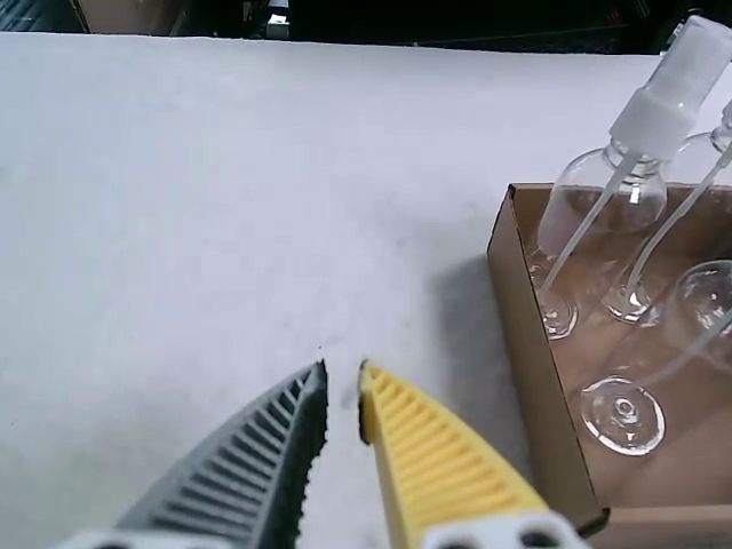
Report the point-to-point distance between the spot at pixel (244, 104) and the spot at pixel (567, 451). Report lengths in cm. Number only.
30.8
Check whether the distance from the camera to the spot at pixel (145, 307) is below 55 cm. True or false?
True
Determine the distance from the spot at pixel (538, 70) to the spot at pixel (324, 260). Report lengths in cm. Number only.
25.2
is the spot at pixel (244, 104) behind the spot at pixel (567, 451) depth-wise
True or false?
True
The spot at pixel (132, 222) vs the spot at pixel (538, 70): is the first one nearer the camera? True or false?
True
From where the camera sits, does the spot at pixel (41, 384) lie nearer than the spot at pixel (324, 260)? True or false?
True
